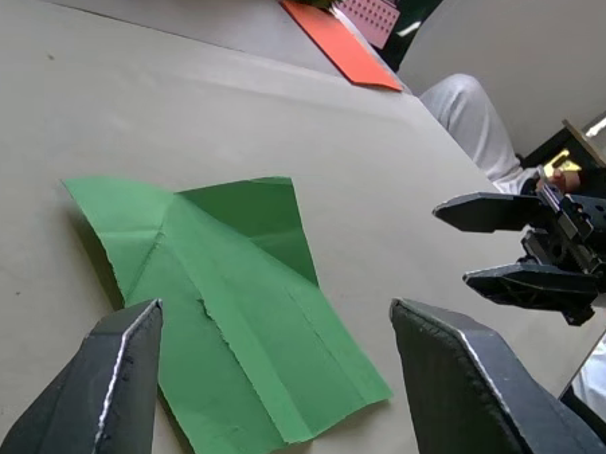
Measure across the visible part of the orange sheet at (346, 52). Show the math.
Physical size ≈ 15.9 cm
Endpoints: (296, 2), (379, 85)
Apparent size = √((379 - 296)² + (85 - 2)²) = 117 px
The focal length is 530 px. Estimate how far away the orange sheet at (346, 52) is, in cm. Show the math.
Distance from the camera = focal length · physical size / apparent size = 530 · 15.9 / 117 = 72.0 cm
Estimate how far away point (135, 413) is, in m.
0.08
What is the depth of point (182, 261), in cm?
25.2
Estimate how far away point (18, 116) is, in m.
0.26
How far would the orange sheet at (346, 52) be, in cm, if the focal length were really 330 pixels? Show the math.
Distance from the camera = focal length · physical size / apparent size = 330 · 15.9 / 117 = 44.8 cm
